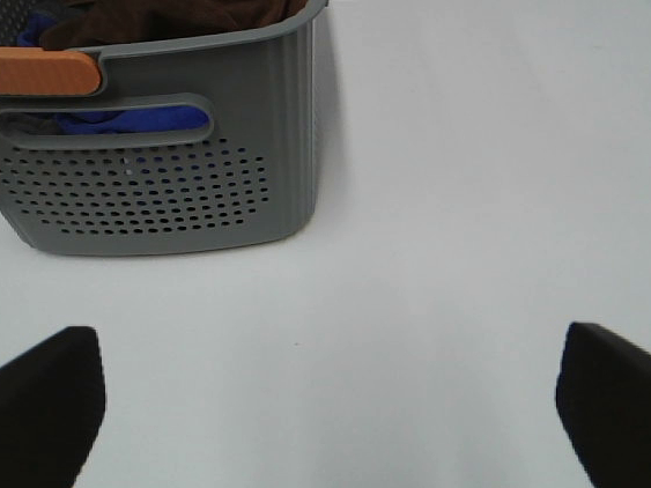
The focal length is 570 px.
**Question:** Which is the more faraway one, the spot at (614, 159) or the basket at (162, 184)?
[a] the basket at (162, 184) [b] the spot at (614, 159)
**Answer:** b

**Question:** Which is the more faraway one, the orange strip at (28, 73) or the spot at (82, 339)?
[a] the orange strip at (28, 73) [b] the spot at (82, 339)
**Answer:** a

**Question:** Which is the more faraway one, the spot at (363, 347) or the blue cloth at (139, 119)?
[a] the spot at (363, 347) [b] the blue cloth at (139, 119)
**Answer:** a

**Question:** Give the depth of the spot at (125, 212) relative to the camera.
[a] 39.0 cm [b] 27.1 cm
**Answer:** a

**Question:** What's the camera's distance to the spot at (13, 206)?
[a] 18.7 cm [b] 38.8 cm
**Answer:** b

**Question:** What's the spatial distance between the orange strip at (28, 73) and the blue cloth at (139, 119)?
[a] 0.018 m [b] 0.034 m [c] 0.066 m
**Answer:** c

